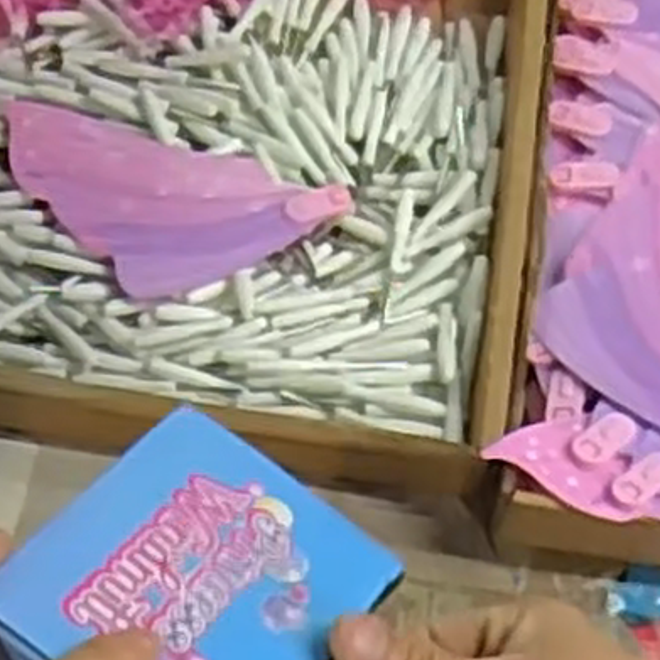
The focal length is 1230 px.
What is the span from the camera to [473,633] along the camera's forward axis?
359mm

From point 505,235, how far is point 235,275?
0.140 m

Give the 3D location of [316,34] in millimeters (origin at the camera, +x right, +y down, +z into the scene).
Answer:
(-9, -170, 750)

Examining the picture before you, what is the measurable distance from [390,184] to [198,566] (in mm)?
388

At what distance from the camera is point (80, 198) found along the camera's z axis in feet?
2.163

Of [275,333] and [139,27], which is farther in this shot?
[139,27]

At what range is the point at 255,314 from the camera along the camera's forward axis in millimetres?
642

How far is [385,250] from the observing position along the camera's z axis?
2.165ft

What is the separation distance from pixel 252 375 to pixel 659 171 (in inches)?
9.39

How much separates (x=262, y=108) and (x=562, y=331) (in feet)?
0.698

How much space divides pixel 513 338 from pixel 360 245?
107 millimetres

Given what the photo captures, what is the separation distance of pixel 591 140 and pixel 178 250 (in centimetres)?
23.1

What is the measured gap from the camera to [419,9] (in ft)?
2.506

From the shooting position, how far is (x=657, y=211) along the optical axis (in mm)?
656

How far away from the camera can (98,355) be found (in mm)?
622

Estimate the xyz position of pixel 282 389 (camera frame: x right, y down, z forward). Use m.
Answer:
(-0.024, 0.030, 0.623)

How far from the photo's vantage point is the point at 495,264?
0.643 m

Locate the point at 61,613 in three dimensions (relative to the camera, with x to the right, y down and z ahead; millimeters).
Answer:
(-71, 74, 314)

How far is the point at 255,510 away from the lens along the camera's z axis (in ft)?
1.197
